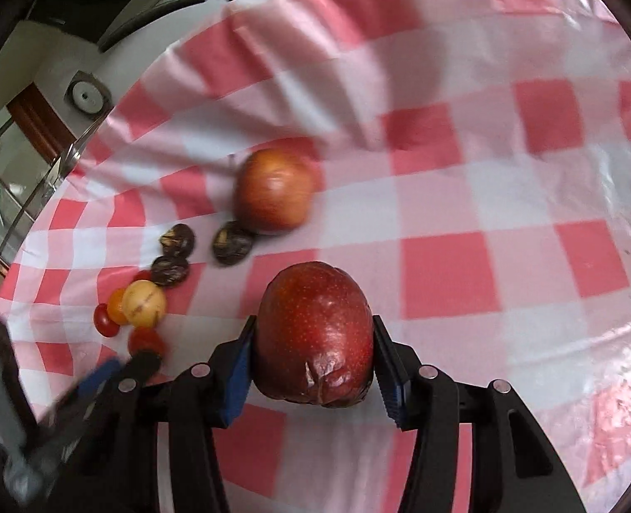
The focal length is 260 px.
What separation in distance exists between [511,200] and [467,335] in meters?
0.100

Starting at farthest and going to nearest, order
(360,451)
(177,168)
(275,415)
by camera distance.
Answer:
(177,168) → (275,415) → (360,451)

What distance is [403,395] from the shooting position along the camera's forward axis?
66 mm

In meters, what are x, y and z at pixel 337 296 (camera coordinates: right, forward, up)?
(0.008, 0.091, -0.015)

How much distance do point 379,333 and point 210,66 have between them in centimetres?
19.4

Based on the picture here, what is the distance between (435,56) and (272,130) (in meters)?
0.132

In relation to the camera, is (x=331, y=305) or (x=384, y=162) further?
(x=384, y=162)

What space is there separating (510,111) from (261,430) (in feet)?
0.861

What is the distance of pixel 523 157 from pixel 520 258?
81mm

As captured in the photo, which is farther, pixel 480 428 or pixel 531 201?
pixel 531 201

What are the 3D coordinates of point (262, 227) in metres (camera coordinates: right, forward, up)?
(-0.038, 0.182, 0.021)

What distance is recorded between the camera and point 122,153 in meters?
0.208

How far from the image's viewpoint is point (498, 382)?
0.202ft

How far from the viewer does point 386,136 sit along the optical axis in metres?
0.176

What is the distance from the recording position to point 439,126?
15.3 centimetres

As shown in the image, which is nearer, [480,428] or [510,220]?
[480,428]

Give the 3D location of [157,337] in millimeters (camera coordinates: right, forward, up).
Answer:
(-128, 171, -65)

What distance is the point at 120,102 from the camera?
0.514 ft

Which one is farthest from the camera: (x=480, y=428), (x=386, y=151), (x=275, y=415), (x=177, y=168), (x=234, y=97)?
(x=177, y=168)

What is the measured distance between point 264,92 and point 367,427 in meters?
0.211

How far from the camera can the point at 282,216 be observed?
0.173 metres

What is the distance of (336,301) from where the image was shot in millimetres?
90

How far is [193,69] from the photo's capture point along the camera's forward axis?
0.133 meters
